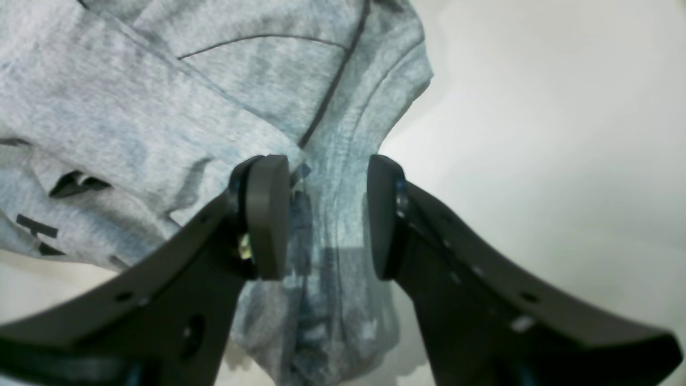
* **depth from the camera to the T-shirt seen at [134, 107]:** 15.7 cm
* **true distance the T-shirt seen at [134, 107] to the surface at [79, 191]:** 6.4 cm
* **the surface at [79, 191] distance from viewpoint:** 17.1 cm
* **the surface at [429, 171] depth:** 17.6 cm
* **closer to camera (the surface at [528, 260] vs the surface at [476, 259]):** the surface at [476, 259]
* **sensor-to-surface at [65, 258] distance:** 18.3 cm
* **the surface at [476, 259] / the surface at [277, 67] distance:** 13.8 cm
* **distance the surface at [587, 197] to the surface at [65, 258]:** 32.1 cm
